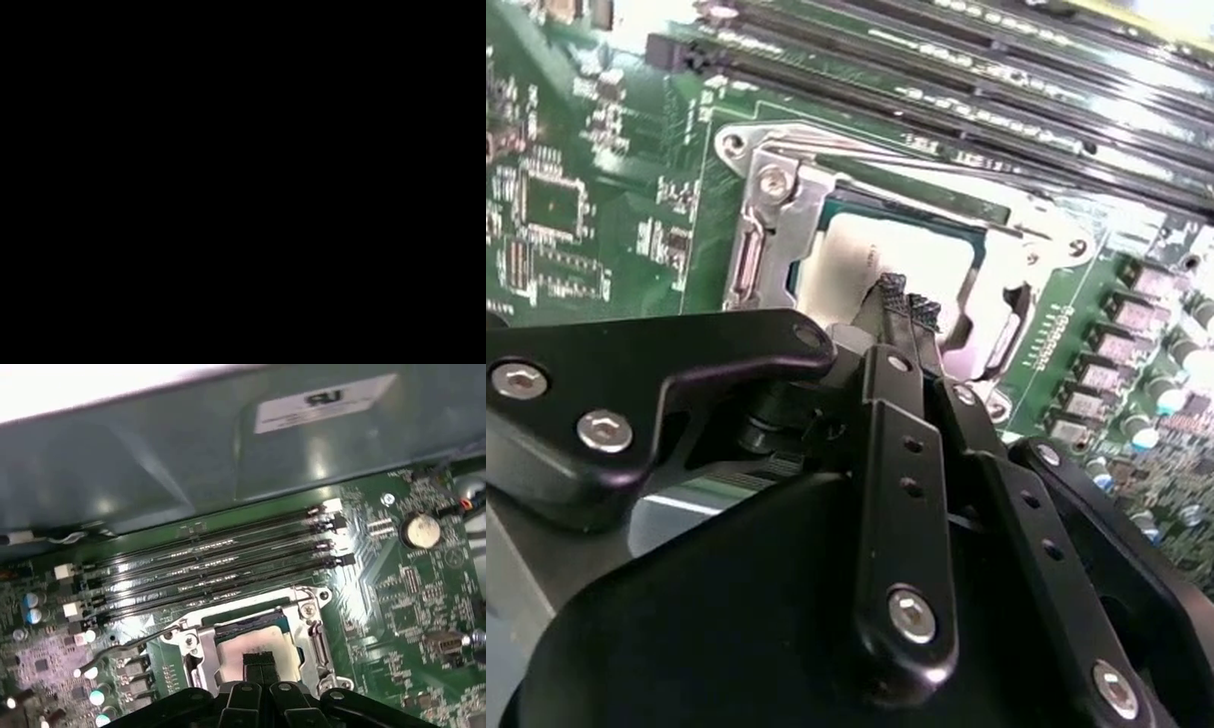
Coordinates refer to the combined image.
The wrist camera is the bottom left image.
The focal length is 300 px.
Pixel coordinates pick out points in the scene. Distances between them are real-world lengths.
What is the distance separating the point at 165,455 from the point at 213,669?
128 mm

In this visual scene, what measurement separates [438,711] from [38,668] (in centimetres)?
23.8

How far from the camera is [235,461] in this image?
3.76 inches

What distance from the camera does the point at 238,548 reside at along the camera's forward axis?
17.6 cm

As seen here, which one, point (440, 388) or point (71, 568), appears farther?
point (71, 568)

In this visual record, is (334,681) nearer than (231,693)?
No

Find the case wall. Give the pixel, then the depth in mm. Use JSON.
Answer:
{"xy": [153, 470], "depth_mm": 86}

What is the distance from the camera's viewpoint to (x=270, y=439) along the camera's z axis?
3.27 inches

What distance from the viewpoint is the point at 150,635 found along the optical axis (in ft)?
0.57

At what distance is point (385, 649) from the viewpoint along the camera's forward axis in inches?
7.11

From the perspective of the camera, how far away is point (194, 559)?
17.5cm

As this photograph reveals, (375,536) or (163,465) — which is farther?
(375,536)

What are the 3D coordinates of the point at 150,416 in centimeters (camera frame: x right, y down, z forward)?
(-1.7, -2.5, 5.7)

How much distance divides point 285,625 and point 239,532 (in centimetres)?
6.0

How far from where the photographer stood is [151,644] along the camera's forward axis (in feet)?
0.57

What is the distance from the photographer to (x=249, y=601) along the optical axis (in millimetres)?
176

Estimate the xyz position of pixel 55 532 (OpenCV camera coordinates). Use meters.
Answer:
(-0.091, -0.008, 0.145)

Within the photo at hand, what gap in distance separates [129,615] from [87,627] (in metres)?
0.02

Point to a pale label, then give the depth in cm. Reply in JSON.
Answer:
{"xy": [326, 401], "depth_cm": 6.8}
